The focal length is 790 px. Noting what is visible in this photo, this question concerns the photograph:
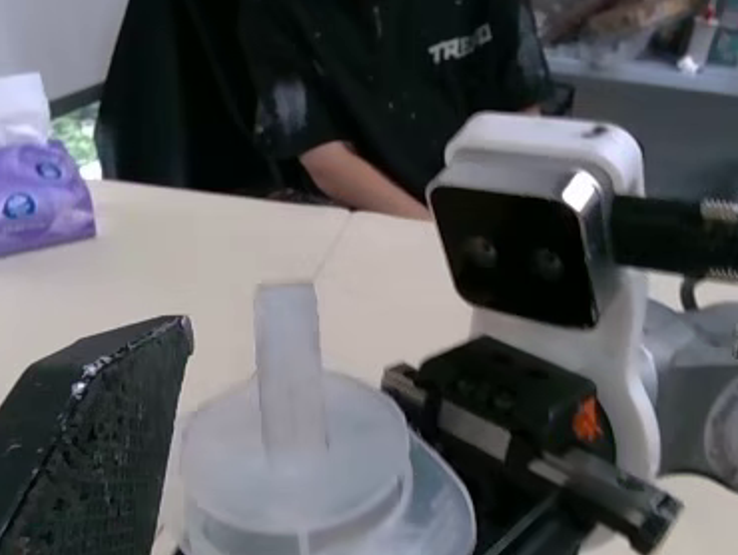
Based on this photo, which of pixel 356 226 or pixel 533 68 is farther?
pixel 533 68

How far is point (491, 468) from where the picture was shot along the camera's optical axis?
18.3cm

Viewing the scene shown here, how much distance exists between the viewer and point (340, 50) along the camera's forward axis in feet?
3.326

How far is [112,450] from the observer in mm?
78

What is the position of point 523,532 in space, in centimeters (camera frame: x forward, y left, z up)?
(16.3, -3.2, -5.3)

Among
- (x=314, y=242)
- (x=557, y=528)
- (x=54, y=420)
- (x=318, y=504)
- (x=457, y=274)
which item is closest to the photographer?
(x=54, y=420)

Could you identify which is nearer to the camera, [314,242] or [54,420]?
[54,420]

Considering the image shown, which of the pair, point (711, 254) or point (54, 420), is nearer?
point (54, 420)

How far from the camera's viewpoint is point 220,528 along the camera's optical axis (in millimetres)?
127

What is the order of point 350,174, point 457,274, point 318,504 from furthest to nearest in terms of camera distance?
point 350,174, point 457,274, point 318,504

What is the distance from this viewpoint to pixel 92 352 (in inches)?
3.23

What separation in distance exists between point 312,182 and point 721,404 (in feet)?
2.904

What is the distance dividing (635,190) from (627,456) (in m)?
0.070

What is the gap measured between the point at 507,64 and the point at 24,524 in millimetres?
1085

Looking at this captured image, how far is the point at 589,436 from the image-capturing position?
0.622ft

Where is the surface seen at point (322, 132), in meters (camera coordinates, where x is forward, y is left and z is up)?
(1.048, 0.061, 0.192)

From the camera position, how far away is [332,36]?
1.009 meters

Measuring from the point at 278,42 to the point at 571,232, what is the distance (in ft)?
2.983

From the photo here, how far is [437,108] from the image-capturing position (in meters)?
1.064

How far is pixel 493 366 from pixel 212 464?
0.090 meters

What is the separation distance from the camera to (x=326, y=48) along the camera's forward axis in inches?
39.81

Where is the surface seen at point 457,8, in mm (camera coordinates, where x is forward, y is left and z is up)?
(1036, -117, 354)

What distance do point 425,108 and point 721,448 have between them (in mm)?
851
